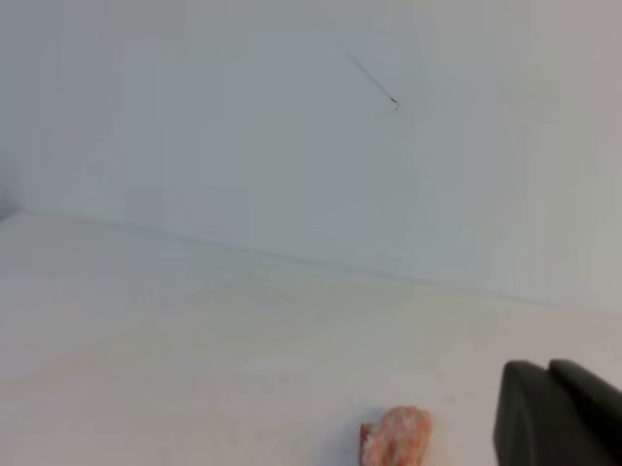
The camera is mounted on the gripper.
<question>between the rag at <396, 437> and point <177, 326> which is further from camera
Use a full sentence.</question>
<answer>Of the rag at <396, 437> and point <177, 326>, the more distant from the viewpoint is point <177, 326>.</answer>
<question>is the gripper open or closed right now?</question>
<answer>can't tell from this view</answer>
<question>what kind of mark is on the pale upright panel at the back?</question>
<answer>a thin dark diagonal line</answer>
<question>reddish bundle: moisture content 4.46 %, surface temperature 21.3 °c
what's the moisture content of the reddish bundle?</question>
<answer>4.46 %</answer>
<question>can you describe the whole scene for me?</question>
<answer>a mostly empty pale surface runs back to a plain, light grey-blue upright panel. a small reddish-orange, mottled bundle sits near the bottom, and a dark shape that's probably part of the gripper pokes in at the lower right.</answer>
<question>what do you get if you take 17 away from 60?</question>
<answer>43</answer>
